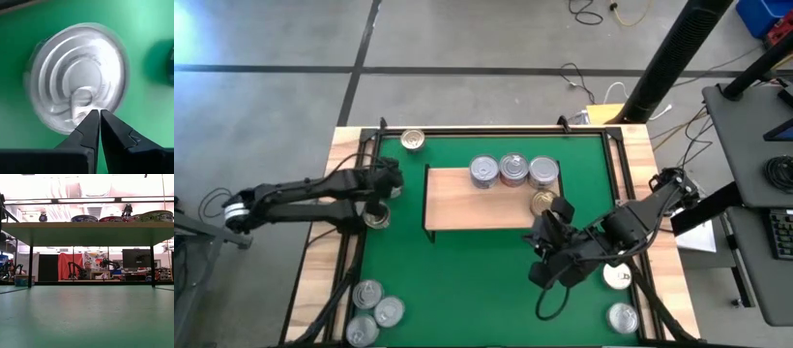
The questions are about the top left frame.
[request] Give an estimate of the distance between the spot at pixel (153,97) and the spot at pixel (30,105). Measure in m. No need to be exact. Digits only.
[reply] 0.17
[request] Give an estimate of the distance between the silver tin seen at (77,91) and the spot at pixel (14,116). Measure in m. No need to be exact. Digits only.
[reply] 0.06
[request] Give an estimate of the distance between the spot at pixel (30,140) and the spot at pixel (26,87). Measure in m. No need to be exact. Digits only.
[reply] 0.05
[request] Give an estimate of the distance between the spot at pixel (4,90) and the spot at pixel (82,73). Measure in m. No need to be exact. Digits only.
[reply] 0.07
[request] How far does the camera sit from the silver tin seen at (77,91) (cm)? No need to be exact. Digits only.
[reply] 13
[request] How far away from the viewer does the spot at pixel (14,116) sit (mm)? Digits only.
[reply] 135
